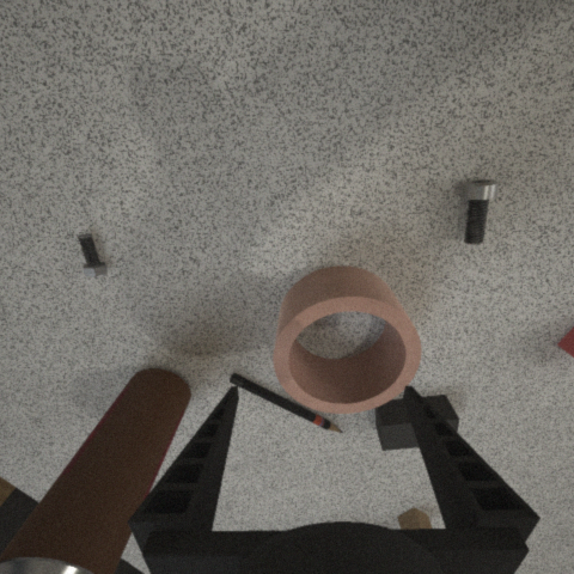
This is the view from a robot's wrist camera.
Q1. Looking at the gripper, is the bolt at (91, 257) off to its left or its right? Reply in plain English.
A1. Measured against the claw, the bolt at (91, 257) lies left.

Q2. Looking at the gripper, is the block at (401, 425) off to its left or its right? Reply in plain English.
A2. Measured against the claw, the block at (401, 425) lies right.

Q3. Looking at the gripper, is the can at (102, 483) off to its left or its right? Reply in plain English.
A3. Measured against the claw, the can at (102, 483) lies left.

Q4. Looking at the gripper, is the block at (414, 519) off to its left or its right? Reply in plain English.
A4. Measured against the claw, the block at (414, 519) lies right.

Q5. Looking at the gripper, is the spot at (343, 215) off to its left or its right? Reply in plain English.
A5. Measured against the claw, the spot at (343, 215) lies right.

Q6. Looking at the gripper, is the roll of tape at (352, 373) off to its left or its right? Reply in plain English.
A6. Measured against the claw, the roll of tape at (352, 373) lies right.

